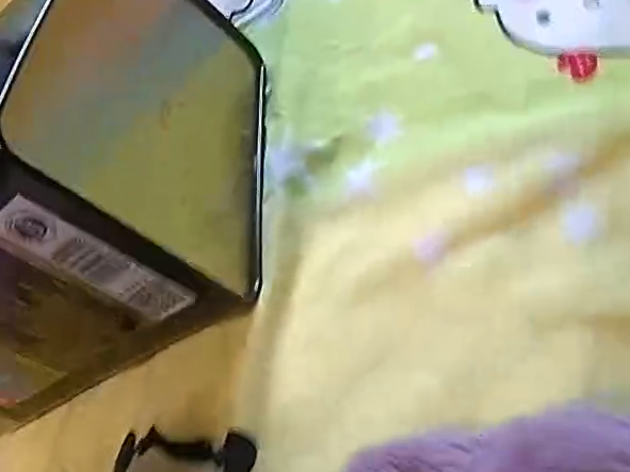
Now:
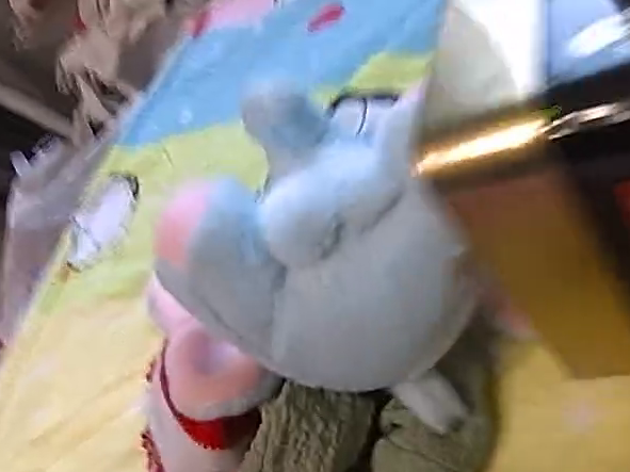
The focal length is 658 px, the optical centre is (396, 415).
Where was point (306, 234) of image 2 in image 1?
out of view
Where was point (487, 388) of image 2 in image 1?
out of view
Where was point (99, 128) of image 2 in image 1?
out of view
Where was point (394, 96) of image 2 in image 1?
out of view
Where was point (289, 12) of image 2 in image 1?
out of view
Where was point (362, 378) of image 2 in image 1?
out of view
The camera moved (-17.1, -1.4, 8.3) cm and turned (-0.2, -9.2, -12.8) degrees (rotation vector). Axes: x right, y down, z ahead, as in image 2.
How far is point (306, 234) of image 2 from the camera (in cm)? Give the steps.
In image 1: out of view, so can't triangulate
Estimated depth ≈ 14.8 cm
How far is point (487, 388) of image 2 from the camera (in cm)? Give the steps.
In image 1: out of view, so can't triangulate
Estimated depth ≈ 18.8 cm
